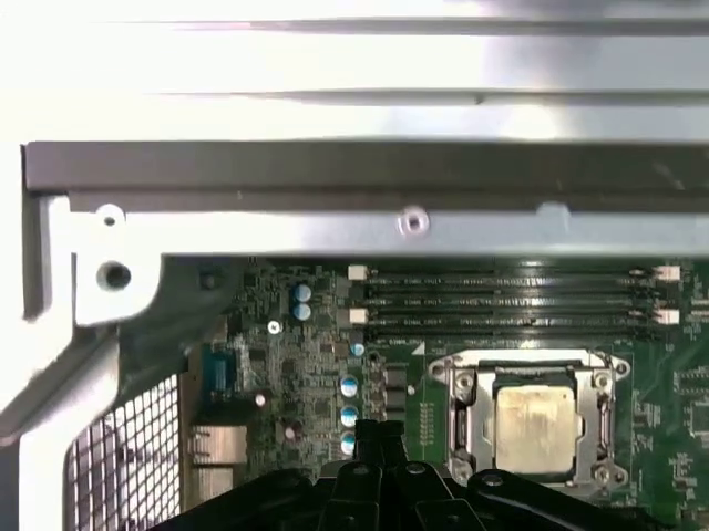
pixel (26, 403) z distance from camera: 8.0cm.
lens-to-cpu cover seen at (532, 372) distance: 21.9cm.
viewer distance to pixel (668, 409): 22.3cm.
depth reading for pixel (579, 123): 24.9cm.
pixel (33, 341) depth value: 7.4cm.
